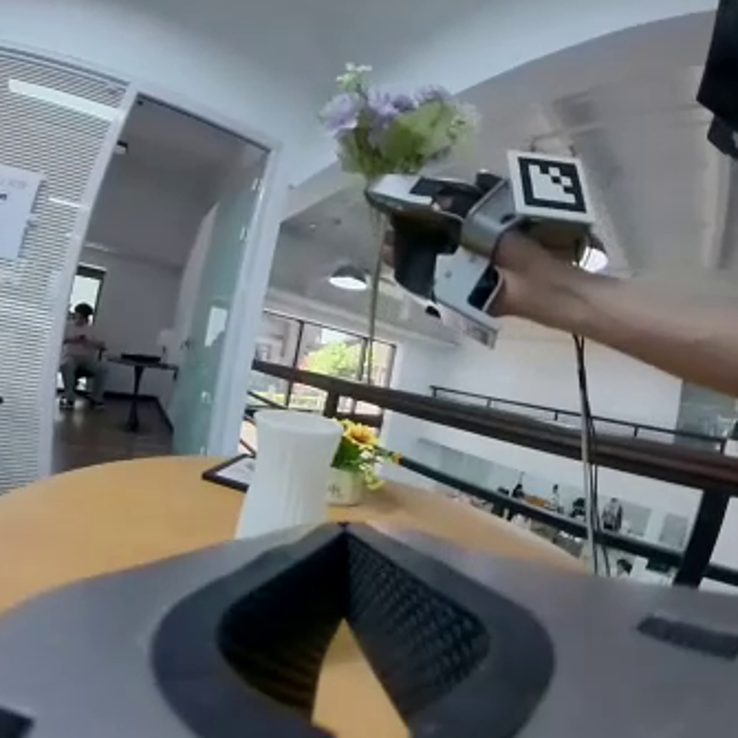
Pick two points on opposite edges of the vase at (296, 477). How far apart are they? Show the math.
Actual size ~ 6.3 cm
Edges: (253, 471), (327, 483)
Apparent size = sqrt((327 - 253)**2 + (483 - 471)**2) = 75 px
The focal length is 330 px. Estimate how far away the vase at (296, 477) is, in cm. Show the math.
Distance from the camera = focal length * actual size / apparent size = 330 * 6.3 / 75 = 27.7 cm
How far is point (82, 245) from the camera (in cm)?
129.1
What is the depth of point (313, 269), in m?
4.859
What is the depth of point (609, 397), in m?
4.371
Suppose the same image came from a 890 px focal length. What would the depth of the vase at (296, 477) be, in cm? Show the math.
Distance from the camera = focal length * actual size / apparent size = 890 * 6.3 / 75 = 74.8 cm
